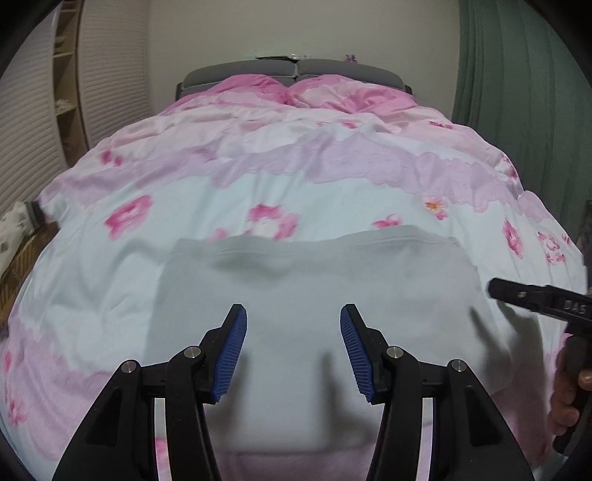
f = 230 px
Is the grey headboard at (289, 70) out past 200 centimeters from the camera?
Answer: Nope.
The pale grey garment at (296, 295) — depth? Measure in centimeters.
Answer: 19.0 centimeters.
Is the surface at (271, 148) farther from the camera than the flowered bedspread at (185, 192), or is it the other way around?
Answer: The surface at (271, 148).
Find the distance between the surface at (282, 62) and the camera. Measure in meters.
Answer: 1.291 meters.
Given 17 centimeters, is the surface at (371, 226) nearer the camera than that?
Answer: Nope.
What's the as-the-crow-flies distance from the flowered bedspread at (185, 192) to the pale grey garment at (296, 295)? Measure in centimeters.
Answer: 19.4 centimeters.
